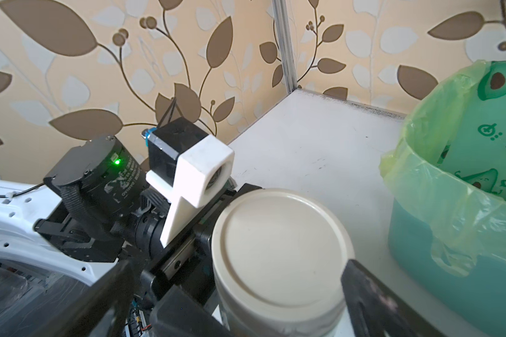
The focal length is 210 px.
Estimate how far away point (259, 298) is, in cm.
10.1
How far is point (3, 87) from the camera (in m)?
0.44
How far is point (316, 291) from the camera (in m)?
0.10
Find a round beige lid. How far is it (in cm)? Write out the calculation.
Pixel: (283, 247)
Edge pixels: (268, 320), (294, 192)
Apparent size = √((294 − 268)² + (320 − 192)²) = 131 px
Actual size ≈ 7.2 cm
Depth = focal length × actual size / apparent size = 210 × 7.2 / 131 = 11.5 cm
